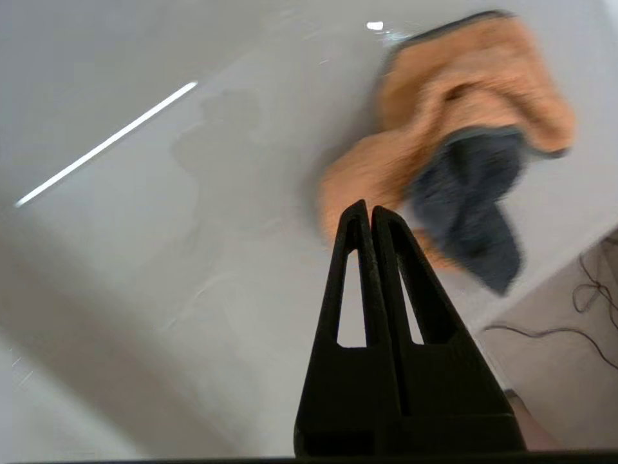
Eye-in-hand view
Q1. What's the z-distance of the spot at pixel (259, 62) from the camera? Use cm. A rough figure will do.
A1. approx. 23 centimetres

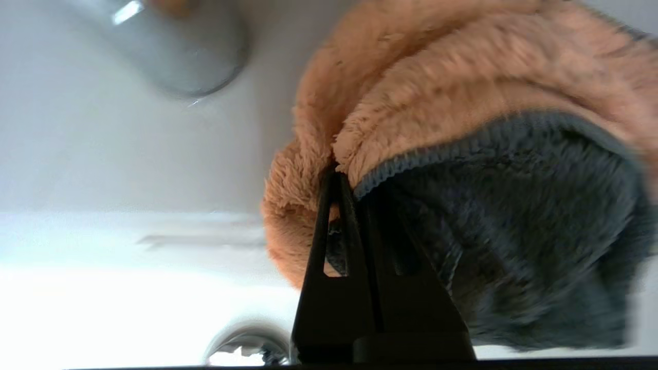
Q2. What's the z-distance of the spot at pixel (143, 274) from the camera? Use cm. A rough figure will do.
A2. approx. 25 centimetres

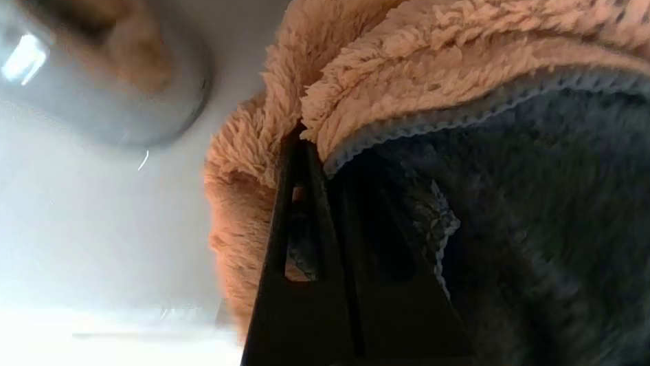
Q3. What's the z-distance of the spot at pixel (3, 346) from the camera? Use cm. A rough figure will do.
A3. approx. 22 centimetres

